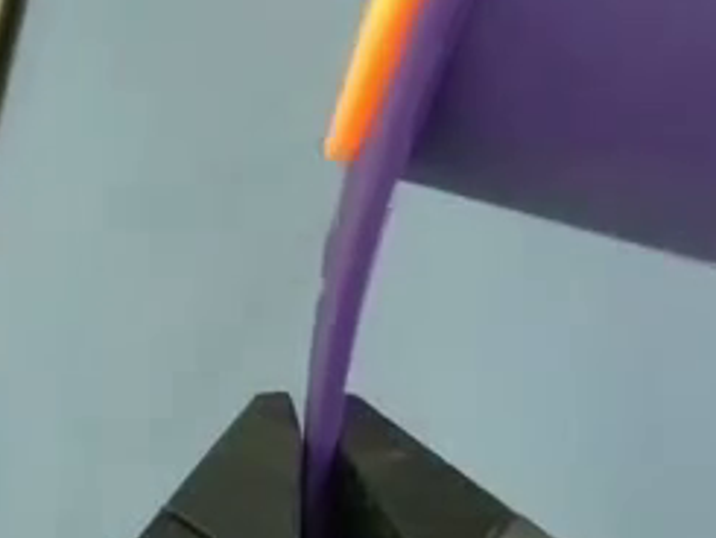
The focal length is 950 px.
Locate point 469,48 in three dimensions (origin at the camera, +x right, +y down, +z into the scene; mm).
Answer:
(8, -17, 75)

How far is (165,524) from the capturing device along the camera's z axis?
0.073 meters

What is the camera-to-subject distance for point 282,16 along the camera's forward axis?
27.7cm

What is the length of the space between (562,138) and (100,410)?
0.199 m

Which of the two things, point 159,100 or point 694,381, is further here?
point 159,100

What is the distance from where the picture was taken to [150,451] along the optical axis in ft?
0.791

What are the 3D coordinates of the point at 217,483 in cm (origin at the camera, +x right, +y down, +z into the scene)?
(-1.2, 1.8, 8.0)

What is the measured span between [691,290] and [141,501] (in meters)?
0.137

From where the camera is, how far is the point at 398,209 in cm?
23.1

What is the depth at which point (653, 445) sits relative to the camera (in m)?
0.183

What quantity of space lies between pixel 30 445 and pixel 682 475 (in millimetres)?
174

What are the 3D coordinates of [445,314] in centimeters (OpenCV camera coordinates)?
(1.8, 1.0, 21.4)

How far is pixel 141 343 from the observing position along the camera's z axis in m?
0.257

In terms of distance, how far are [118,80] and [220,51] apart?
0.042 meters

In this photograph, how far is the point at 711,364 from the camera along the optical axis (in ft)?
0.602

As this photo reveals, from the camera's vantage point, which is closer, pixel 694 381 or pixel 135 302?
pixel 694 381

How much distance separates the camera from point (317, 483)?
9.2cm

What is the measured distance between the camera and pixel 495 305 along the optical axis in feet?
0.686

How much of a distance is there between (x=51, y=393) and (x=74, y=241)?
4.8 cm

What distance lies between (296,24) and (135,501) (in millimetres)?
138
